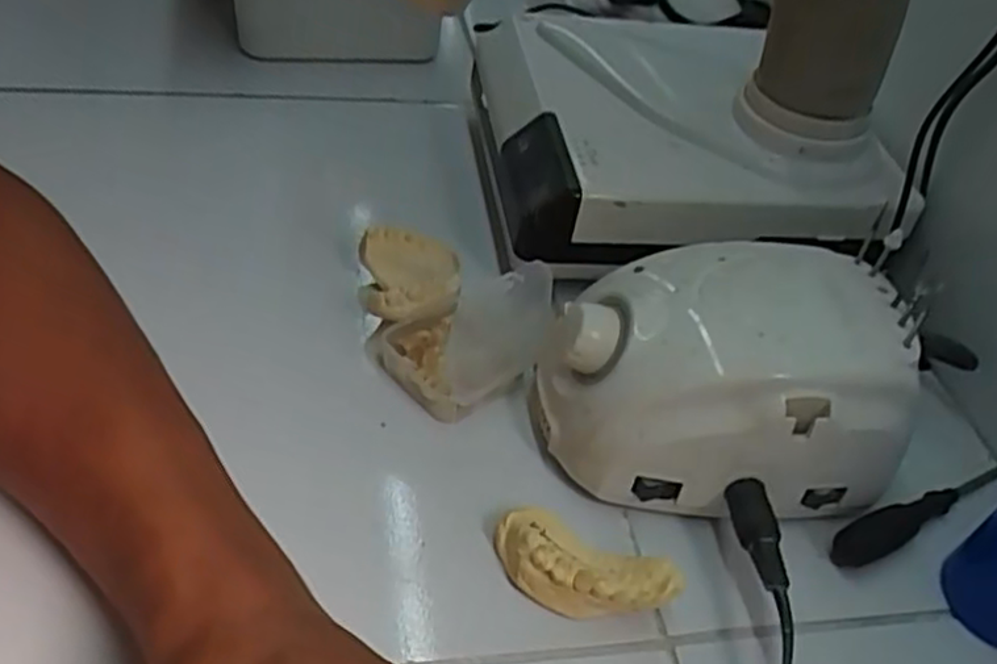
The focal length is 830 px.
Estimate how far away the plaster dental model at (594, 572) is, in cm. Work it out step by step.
Edges: (495, 525), (673, 598)
True size ≈ 7.4 cm
Apparent size = √((673 - 495)² + (598 - 525)²) = 192 px
Depth = focal length × true size / apparent size = 830 × 7.4 / 192 = 32.0 cm
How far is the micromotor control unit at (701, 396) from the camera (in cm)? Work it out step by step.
Edges: (532, 380), (920, 380)
True size ≈ 16.4 cm
Apparent size = 920 - 532 = 388 px
Depth = focal length × true size / apparent size = 830 × 16.4 / 388 = 35.1 cm
